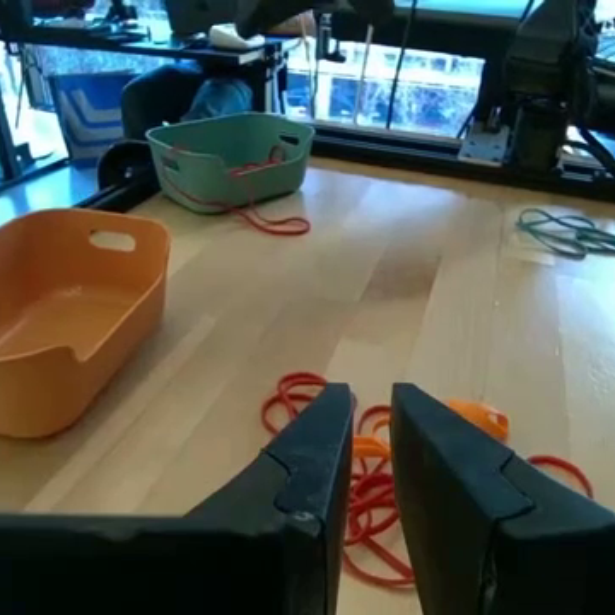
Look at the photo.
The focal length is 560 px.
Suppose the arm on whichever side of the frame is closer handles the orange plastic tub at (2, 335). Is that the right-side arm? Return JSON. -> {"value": "no"}
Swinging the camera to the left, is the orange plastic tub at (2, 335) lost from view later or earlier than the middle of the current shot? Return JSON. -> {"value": "later"}
